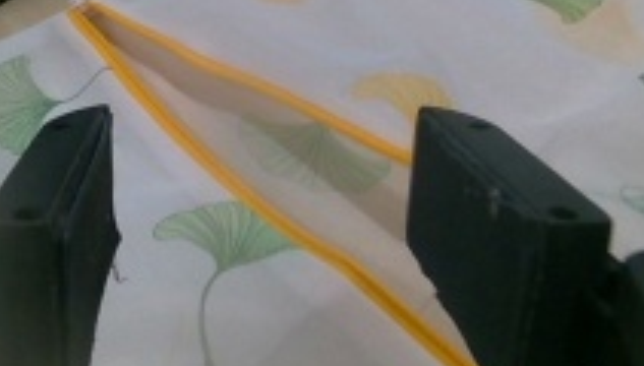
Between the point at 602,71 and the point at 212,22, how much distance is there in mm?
147

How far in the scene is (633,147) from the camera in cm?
21.6

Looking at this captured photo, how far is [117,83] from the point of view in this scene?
26.2 cm

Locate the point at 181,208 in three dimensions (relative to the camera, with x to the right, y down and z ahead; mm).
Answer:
(-46, 9, 215)

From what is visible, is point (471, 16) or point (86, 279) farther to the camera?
point (471, 16)

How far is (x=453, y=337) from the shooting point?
0.180 m

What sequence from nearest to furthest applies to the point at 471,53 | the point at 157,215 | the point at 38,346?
the point at 38,346
the point at 157,215
the point at 471,53

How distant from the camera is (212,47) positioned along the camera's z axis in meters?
0.266

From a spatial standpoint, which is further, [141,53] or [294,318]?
[141,53]

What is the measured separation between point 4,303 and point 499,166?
0.062m

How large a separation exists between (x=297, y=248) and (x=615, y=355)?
0.431 feet

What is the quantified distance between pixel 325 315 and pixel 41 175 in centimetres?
11.9

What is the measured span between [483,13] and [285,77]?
0.082 meters

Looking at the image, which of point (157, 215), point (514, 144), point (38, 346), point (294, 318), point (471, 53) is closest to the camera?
point (38, 346)

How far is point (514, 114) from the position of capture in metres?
0.232

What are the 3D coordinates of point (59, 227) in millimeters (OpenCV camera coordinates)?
(-29, 5, 70)

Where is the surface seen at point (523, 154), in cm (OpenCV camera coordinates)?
(2.6, -0.4, 9.2)

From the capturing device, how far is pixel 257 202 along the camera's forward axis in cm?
21.4

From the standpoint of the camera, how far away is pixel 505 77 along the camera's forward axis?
0.244 meters

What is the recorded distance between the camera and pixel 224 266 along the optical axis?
0.199 m

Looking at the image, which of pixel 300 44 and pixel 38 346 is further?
pixel 300 44

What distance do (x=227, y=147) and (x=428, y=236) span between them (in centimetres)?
14.3

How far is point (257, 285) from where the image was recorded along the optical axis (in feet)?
0.635
